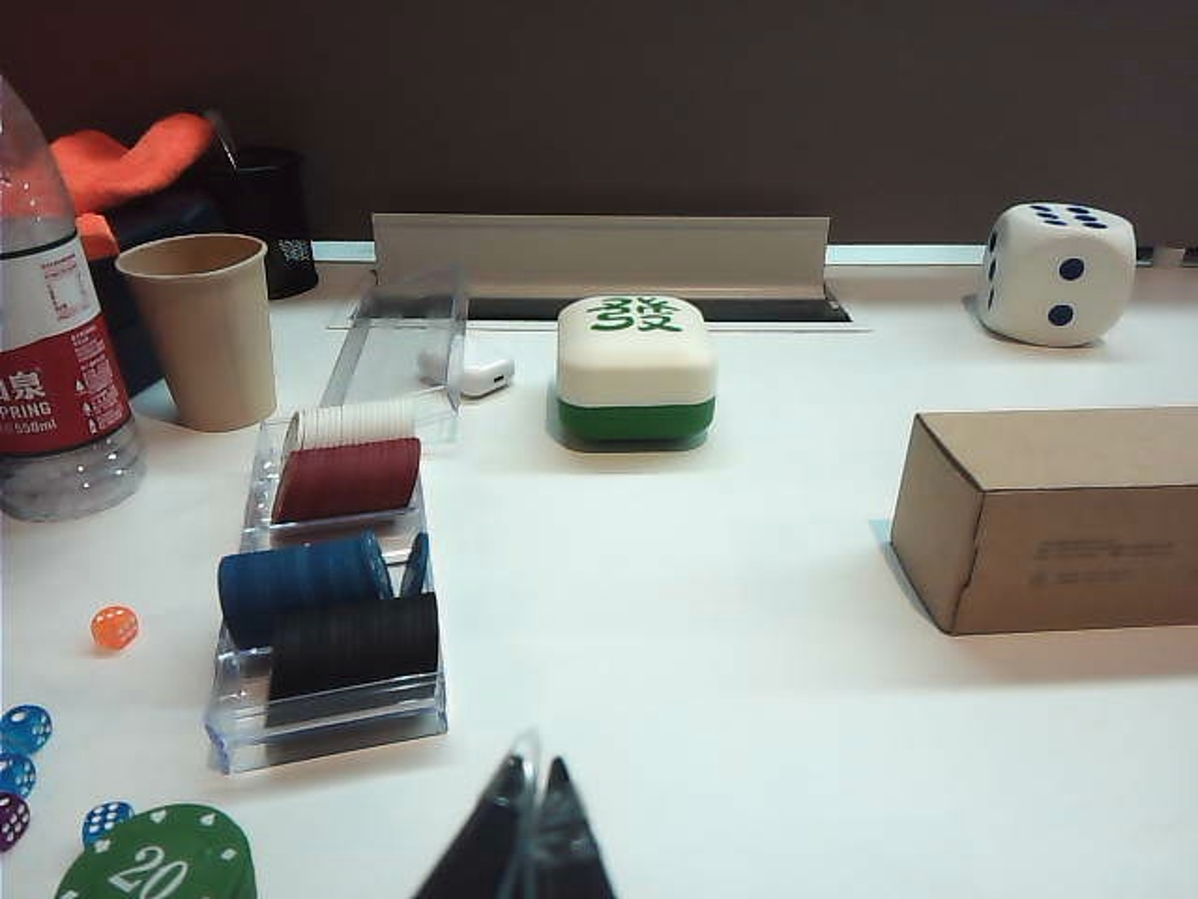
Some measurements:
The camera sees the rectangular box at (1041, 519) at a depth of 31.4 cm.
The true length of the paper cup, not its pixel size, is 10.9 cm.
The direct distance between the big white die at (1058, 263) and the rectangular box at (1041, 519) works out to 32.6 cm.
